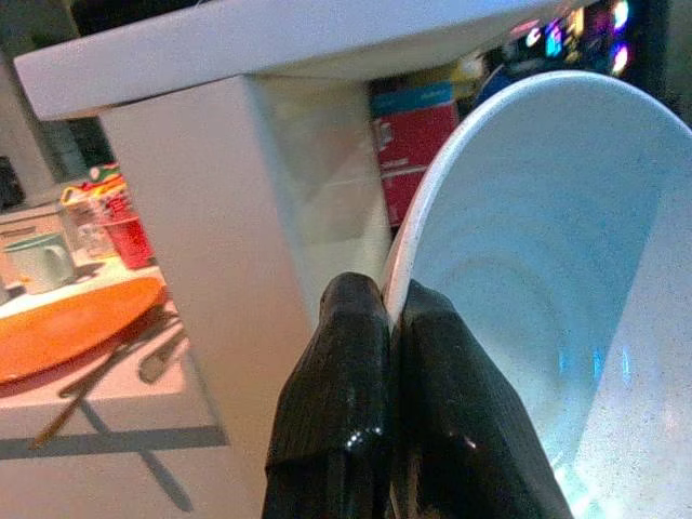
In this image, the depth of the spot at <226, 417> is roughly 34.2 centimeters.
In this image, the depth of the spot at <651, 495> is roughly 14.1 centimeters.
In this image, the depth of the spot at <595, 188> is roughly 14.1 centimeters.
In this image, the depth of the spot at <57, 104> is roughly 24.0 centimeters.
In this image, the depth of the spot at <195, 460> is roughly 38.4 centimeters.
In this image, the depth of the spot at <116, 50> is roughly 22.1 centimeters.
